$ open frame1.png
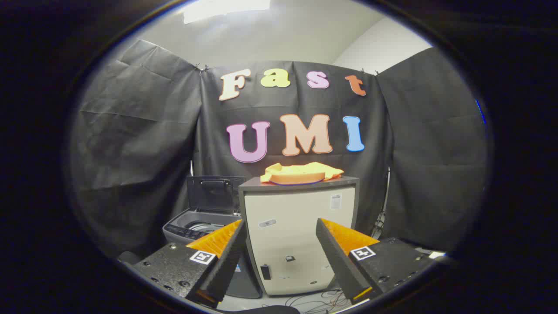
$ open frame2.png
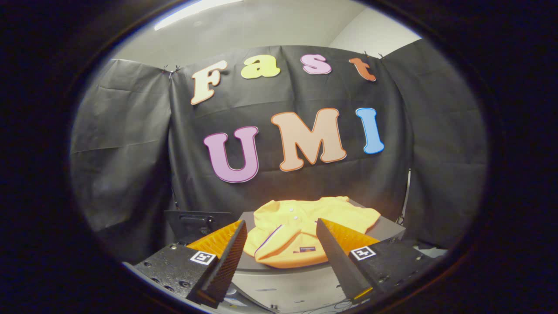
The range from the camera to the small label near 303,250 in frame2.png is 6.8 in.
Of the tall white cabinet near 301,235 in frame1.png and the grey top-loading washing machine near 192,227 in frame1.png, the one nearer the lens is the tall white cabinet.
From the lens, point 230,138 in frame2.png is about 26.0 in away.
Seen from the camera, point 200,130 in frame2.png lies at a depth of 26.0 in.
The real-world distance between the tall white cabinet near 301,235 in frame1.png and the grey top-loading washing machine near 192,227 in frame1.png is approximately 21.4 in.
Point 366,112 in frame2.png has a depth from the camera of 25.2 in.
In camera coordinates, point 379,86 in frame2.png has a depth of 25.0 in.
